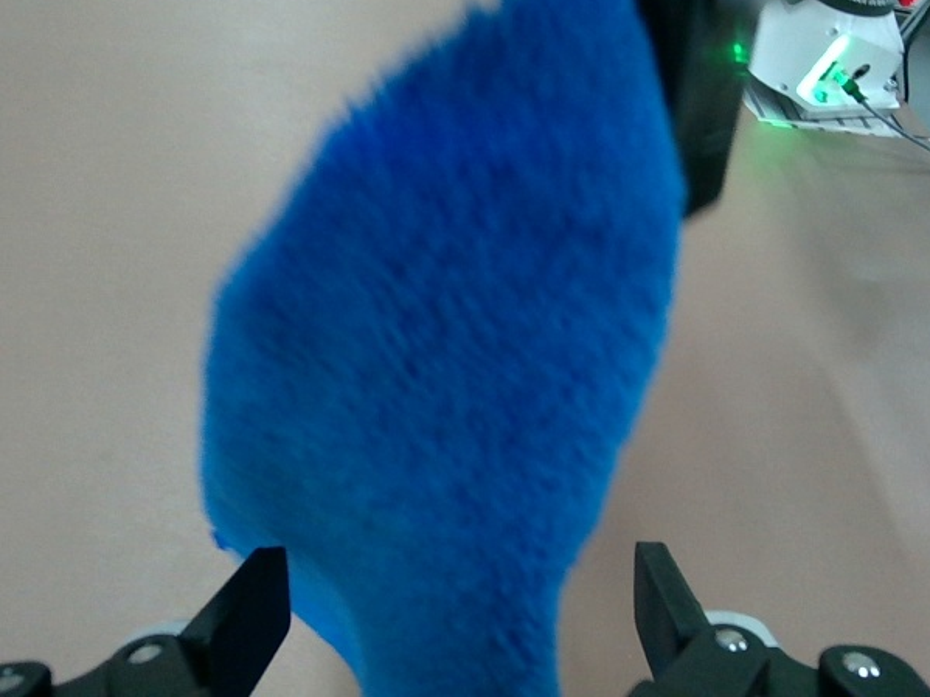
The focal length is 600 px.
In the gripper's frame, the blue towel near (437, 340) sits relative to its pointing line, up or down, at 63 mm up.
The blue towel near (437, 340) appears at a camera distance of 131 mm.
